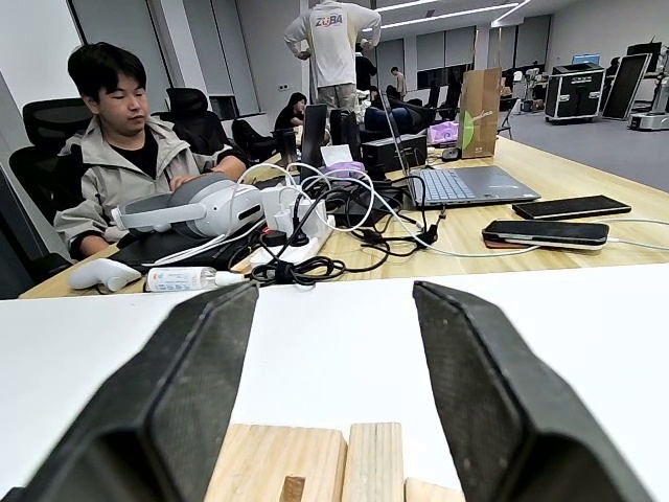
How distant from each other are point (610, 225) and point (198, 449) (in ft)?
2.164

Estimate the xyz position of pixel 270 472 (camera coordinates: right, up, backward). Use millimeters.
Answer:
(-41, -129, -202)

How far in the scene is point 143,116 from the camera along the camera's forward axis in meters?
0.930

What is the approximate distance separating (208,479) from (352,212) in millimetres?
624

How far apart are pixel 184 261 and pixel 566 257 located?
1.916ft

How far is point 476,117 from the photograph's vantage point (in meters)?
1.063

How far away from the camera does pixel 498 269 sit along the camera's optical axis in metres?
0.440

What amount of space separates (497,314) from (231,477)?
0.207 metres

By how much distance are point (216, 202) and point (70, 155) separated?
67.9 centimetres

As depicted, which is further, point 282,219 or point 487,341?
point 282,219

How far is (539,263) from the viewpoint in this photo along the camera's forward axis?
44.0cm

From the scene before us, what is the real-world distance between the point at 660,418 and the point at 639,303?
0.155 metres

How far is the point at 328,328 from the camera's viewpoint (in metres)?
0.359

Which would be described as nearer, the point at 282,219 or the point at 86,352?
the point at 86,352

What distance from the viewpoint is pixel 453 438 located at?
7.4cm

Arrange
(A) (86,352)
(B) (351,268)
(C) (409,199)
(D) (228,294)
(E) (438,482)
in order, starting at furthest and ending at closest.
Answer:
(C) (409,199)
(B) (351,268)
(A) (86,352)
(E) (438,482)
(D) (228,294)

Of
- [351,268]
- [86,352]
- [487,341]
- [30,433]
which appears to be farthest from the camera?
[351,268]

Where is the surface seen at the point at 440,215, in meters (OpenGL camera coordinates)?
(0.210, 0.105, -0.625)

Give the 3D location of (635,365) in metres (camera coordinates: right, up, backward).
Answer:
(0.252, -0.080, -0.263)

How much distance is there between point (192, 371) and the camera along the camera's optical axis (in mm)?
62

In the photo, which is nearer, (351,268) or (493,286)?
(493,286)

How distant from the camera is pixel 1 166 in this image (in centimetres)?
130.8

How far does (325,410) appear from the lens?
267mm
